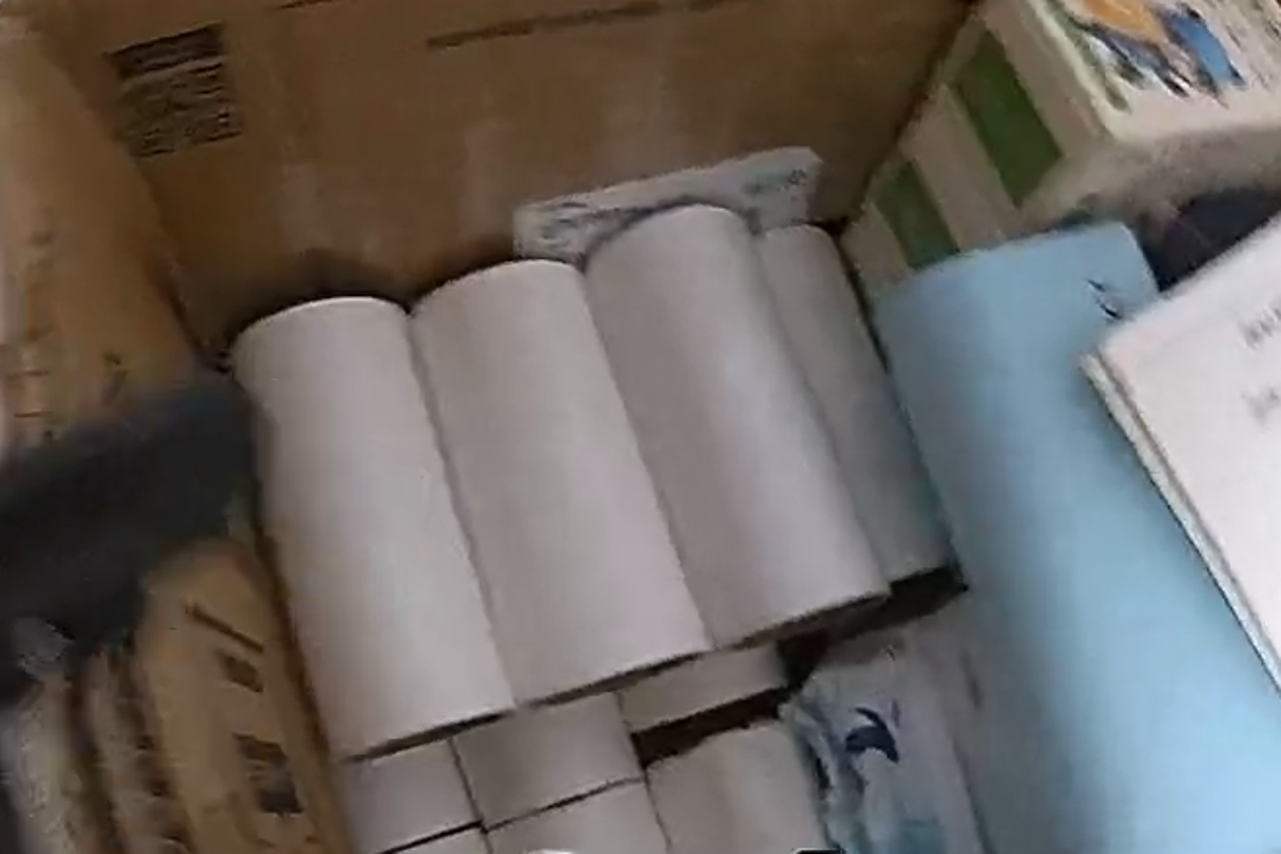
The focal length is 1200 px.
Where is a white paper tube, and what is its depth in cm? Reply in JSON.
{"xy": [392, 624], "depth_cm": 24.2}
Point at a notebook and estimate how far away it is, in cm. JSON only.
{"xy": [1280, 406], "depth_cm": 23.3}
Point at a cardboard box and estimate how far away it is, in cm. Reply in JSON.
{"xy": [240, 123], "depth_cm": 20.7}
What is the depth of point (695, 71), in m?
0.235
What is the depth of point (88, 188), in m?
0.183
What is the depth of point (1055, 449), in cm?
23.7
